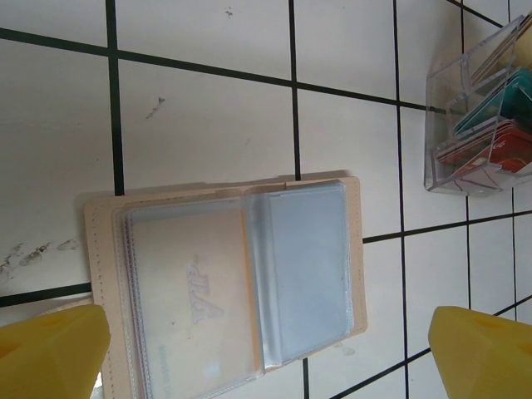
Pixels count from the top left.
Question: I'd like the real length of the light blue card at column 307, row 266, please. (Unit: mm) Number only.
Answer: 98

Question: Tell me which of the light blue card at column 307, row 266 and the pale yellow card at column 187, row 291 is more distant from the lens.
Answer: light blue card

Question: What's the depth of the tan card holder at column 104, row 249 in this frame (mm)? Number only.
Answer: 138

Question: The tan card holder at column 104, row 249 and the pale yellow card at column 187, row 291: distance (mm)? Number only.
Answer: 41

